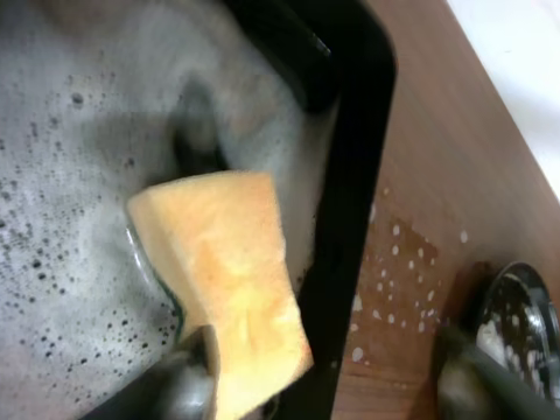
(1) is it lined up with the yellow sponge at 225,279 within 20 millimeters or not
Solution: nope
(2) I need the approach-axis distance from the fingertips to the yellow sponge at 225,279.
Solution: 47 millimeters
